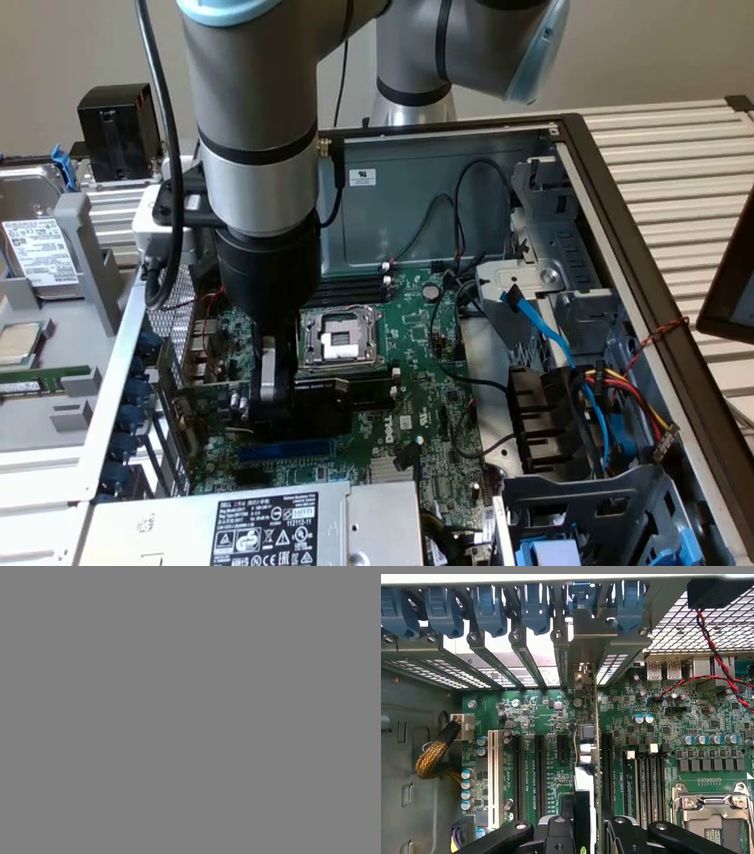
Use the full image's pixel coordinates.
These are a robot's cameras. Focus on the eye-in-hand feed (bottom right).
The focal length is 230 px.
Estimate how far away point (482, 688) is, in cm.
21.1
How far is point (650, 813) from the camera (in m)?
0.210
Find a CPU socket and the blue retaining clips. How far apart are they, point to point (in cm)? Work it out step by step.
CPU socket: at (714, 818), depth: about 20.6 cm
Blue retaining clips: at (532, 607), depth: about 9.6 cm
Difference across the image: about 20.3 cm
Depth difference = 20.6 - 9.6 = 11.0 cm
Distance = sqrt(difference across the image^2 + depth difference^2) = sqrt(20.3^2 + 11.0^2) = 23.1 cm
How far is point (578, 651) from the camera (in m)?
0.124
